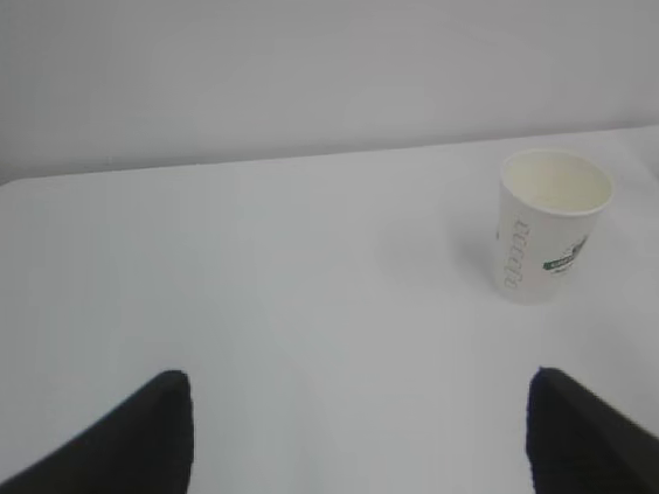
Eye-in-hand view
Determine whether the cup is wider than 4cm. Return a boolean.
true
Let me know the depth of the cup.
roughly 43.9cm
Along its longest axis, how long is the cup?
roughly 12.3cm
